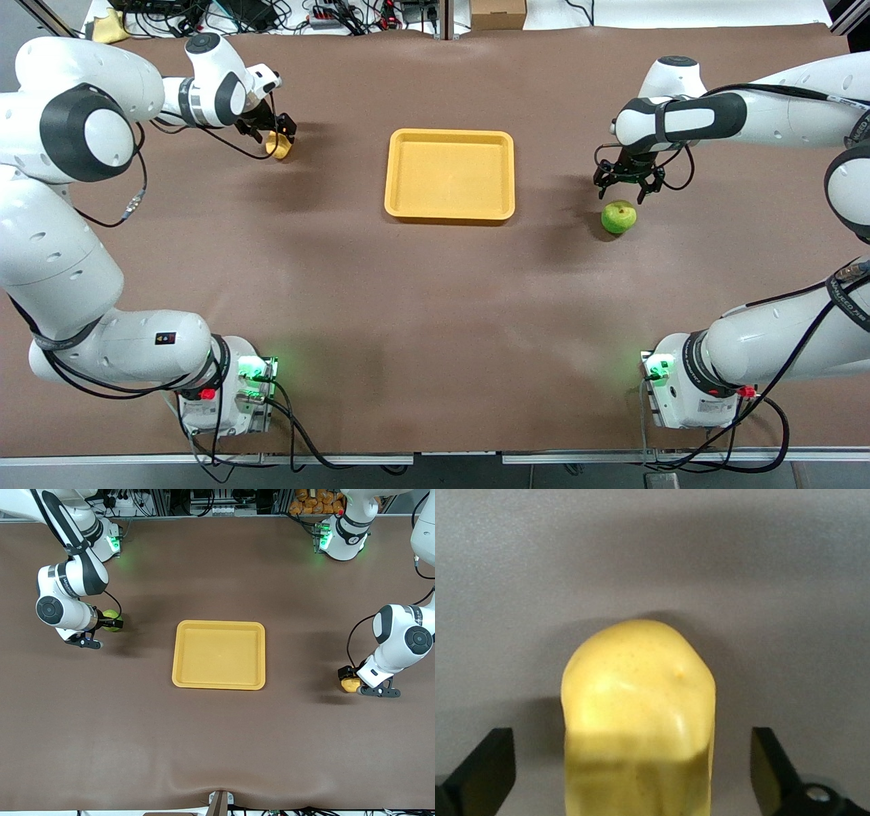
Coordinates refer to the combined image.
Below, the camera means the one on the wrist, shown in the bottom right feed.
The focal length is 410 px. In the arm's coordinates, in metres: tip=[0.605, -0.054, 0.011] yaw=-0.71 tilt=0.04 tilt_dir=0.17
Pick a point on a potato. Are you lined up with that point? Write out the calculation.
Potato: at (637, 739)
Where the gripper would land: (633, 754)
Offset right in the picture ≈ 0.004 m
Offset up in the picture ≈ 0.019 m
Picture right, in the arm's axes = (cos(yaw), sin(yaw)) = (cos(-0.71), sin(-0.71)) = (0.758, -0.652)
Picture up, in the arm's axes = (-sin(yaw), cos(yaw)) = (0.652, 0.758)
Move = offset right * picture right + offset up * picture up = 0.004 * (0.758, -0.652) + 0.019 * (0.652, 0.758) = (0.015, 0.012) m
Goal = tip + move = (0.605, -0.054) + (0.015, 0.012) = (0.620, -0.042) m
Length of the move = sqrt(0.015^2 + 0.012^2) = 0.019 m
Lined up (within 0.02 m)? 0.019 < 0.02, so yes
